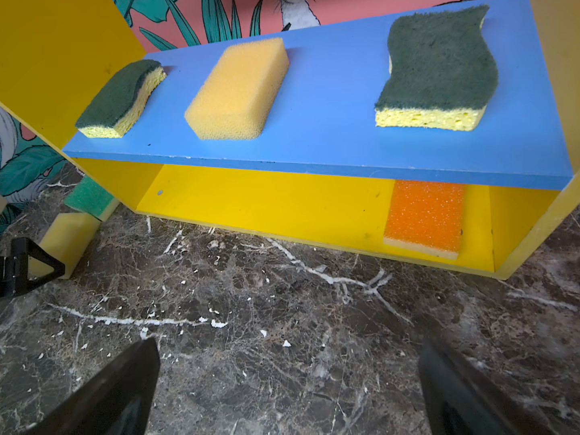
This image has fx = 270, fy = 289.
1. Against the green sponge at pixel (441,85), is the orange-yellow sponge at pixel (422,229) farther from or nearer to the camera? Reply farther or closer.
farther
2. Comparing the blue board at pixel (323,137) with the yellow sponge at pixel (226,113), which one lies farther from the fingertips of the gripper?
the yellow sponge
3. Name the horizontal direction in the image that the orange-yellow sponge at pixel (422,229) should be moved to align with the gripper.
left
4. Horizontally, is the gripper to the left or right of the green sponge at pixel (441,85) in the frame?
left
